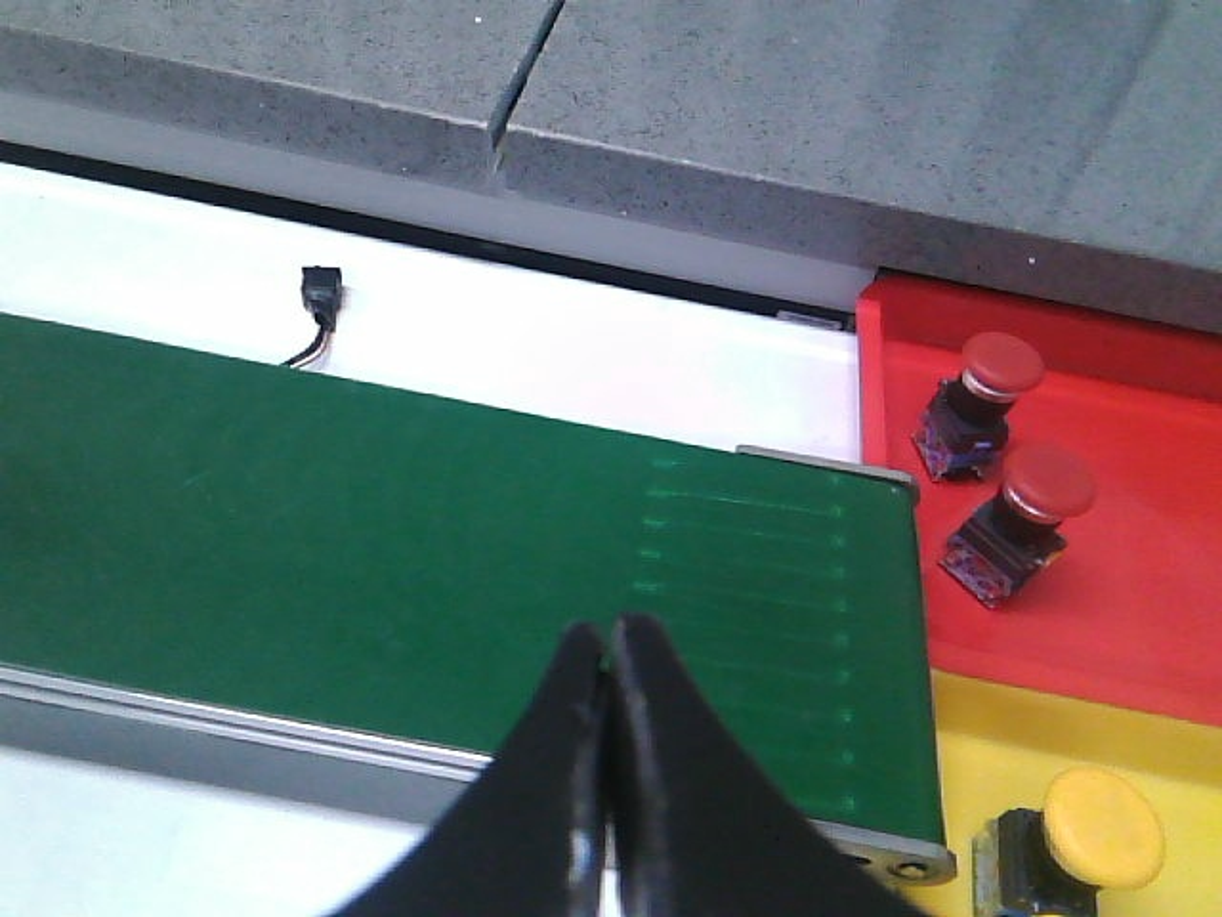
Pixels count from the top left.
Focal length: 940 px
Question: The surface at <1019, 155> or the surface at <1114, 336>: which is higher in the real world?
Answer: The surface at <1019, 155>.

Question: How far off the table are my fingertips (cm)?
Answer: About 26 cm.

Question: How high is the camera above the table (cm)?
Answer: About 36 cm.

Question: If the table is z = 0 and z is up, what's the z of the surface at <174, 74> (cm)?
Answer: About 9 cm.

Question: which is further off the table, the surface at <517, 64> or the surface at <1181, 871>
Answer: The surface at <517, 64>.

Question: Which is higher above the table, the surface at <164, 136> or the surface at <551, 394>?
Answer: The surface at <164, 136>.

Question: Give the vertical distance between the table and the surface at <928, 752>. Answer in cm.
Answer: About 7 cm.

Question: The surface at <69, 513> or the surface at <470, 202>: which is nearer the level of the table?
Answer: The surface at <470, 202>.

